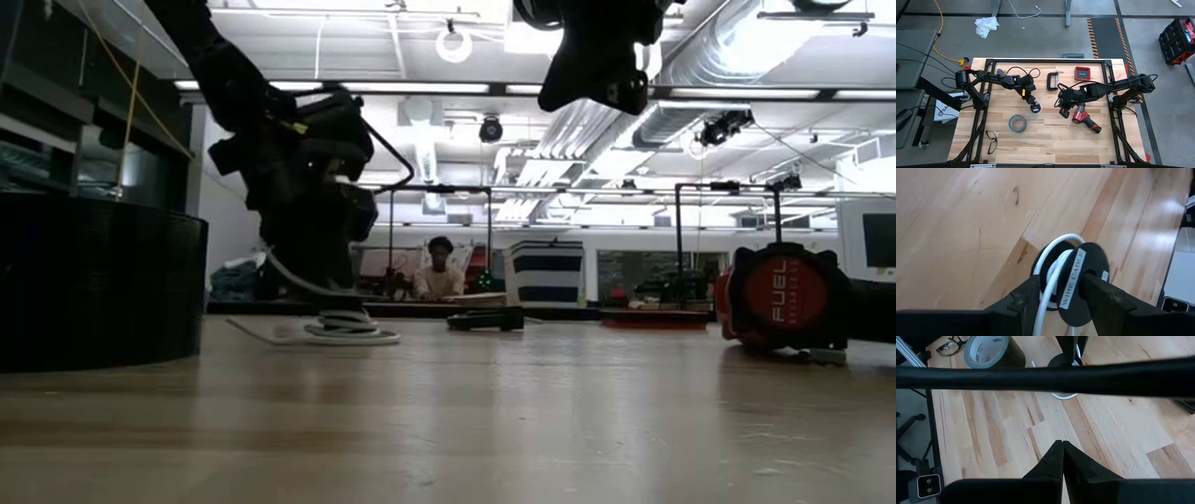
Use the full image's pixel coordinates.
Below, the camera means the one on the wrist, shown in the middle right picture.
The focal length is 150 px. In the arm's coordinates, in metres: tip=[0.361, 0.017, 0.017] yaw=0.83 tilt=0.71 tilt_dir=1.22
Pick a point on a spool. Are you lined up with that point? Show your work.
Spool: pixel (1077, 285)
Spot straight below the gripper: (1060, 279)
Gap right in the picture: about 0.010 m
Gap up in the picture: about -0.004 m
Picture right, in the arm's axes = (cos(yaw), sin(yaw)) = (cos(0.83), sin(0.83)) = (0.675, 0.738)
Picture up, in the arm's axes = (-sin(yaw), cos(yaw)) = (-0.738, 0.675)
Move = gap right * picture right + gap up * picture up = 0.010 * (0.675, 0.738) + (-0.004) * (-0.738, 0.675) = (0.010, 0.005) m
Target = tip + move = (0.361, 0.017) + (0.010, 0.005) = (0.371, 0.022) m
Distance to move = sqrt(0.010^2 + 0.005^2) = 0.011 m
Lined up (within 0.02 m)? 0.011 < 0.02, so yes
